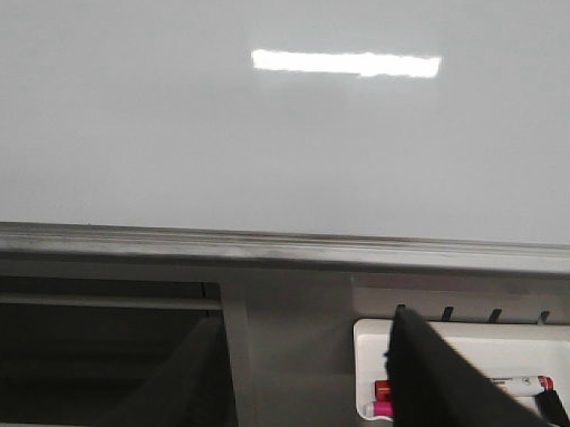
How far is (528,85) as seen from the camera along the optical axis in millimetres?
312

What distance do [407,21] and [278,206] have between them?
13.4 centimetres

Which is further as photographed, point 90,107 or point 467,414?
point 90,107

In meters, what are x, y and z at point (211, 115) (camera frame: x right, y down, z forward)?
(-0.044, -0.059, 0.332)

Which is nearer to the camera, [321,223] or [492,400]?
[492,400]

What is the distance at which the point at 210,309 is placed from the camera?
0.464 m

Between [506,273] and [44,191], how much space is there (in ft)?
0.976

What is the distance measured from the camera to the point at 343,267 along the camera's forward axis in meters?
0.353

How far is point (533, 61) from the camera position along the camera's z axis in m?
0.308

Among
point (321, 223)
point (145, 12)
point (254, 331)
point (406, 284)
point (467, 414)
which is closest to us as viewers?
point (467, 414)

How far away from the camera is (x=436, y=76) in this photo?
12.40 inches

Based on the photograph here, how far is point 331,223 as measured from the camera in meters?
0.347

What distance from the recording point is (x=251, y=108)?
1.079 ft

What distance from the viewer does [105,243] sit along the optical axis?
0.354 meters

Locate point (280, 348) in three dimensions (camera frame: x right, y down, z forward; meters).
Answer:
(-0.004, 0.123, 0.499)

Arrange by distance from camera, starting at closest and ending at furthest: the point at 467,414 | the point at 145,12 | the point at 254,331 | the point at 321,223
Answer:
the point at 467,414 → the point at 145,12 → the point at 321,223 → the point at 254,331

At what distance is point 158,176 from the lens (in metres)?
0.345

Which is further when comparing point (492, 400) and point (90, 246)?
point (90, 246)

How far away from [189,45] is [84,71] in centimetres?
6.5

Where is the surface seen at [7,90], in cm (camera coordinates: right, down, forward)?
(-16.6, -7.4, 33.7)

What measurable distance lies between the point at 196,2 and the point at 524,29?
0.612 feet

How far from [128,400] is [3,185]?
0.313 m

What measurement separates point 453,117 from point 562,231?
10.3cm
